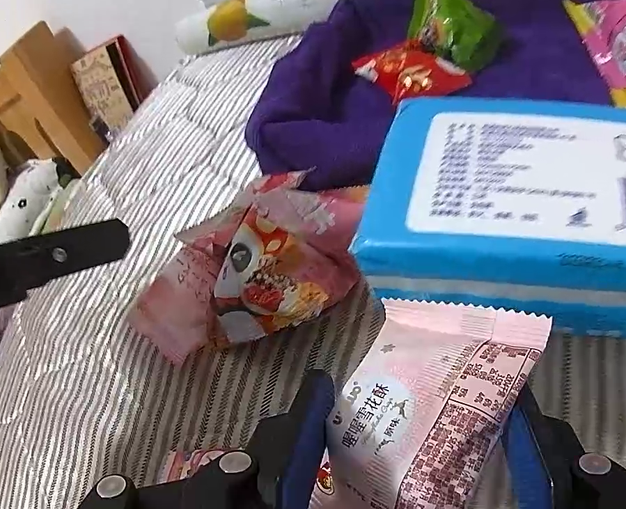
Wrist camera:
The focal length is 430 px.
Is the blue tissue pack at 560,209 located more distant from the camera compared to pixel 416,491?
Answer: yes
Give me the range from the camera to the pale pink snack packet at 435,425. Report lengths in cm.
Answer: 9.2 centimeters
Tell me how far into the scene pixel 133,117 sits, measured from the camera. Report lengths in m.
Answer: 0.440 meters
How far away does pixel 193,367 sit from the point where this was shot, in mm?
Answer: 215 millimeters
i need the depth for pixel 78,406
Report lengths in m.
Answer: 0.234 meters
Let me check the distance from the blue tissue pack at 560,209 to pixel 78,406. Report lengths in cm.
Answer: 28.3 centimeters
